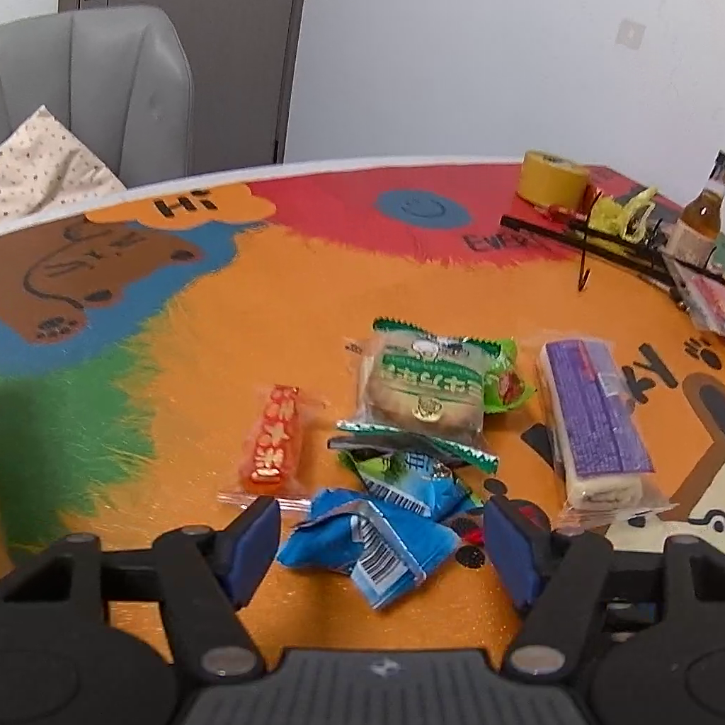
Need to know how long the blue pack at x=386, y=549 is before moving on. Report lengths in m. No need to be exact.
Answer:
0.05 m
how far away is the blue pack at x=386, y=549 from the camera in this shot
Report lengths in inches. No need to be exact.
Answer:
7 in
